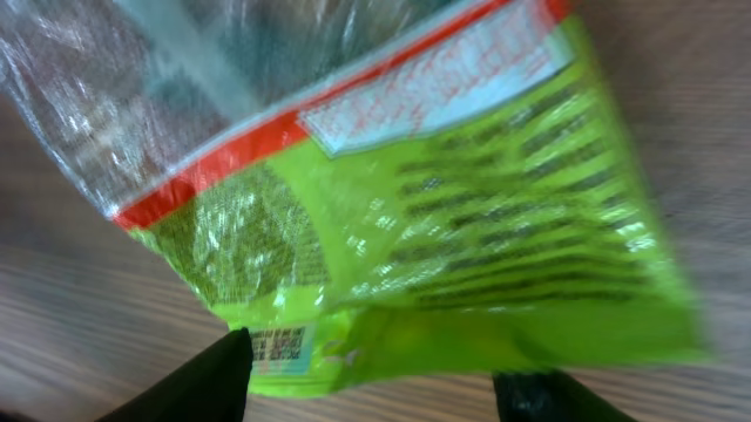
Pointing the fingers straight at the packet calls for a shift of 0.003 meters to the left and 0.046 meters up.
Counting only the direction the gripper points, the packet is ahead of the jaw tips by 0.014 meters.
